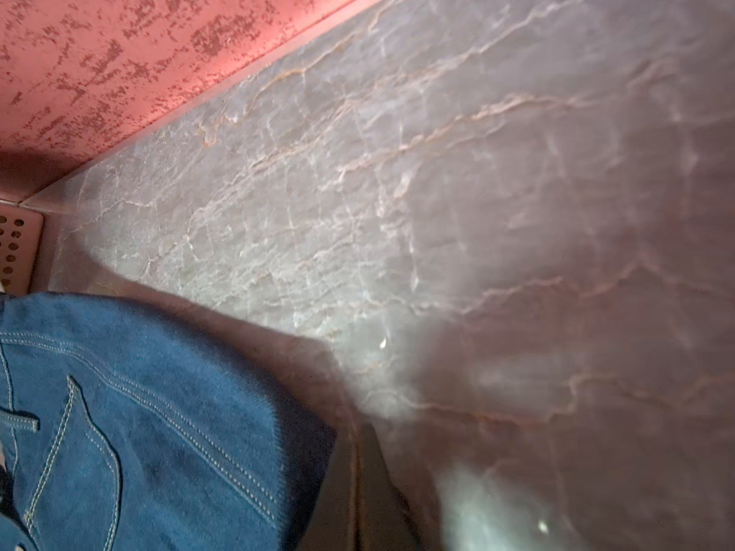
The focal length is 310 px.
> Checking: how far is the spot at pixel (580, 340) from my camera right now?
Roughly 0.089 metres.
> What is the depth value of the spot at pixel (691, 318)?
The spot at pixel (691, 318) sits about 0.079 metres away.
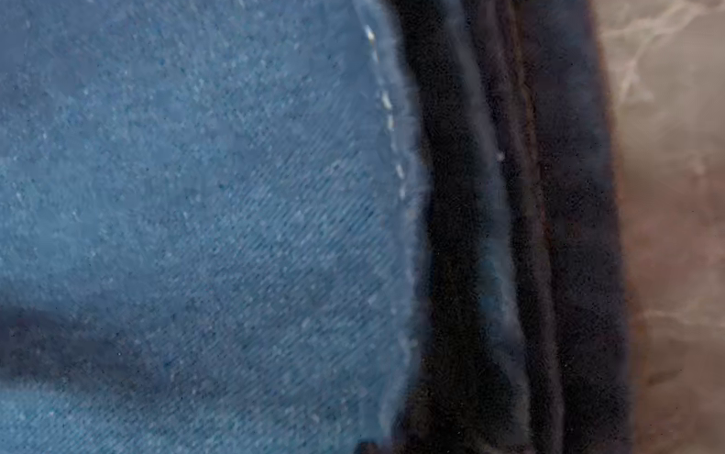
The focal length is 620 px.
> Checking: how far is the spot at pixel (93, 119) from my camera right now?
Roughly 0.128 metres.
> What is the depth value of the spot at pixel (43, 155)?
The spot at pixel (43, 155) sits about 0.137 metres away.
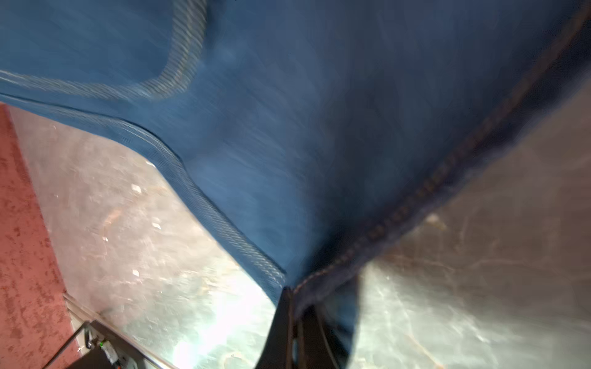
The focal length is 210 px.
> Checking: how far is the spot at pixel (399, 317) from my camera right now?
Roughly 0.107 metres.
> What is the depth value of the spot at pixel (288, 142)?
The spot at pixel (288, 142) sits about 0.105 metres away.
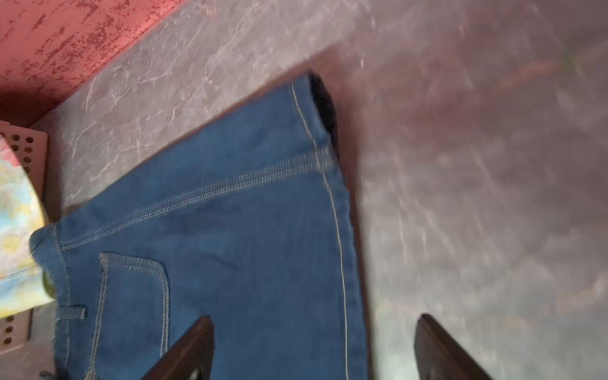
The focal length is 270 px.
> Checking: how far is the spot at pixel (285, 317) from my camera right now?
Roughly 0.190 metres.
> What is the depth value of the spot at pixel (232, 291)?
The spot at pixel (232, 291) sits about 0.215 metres away.
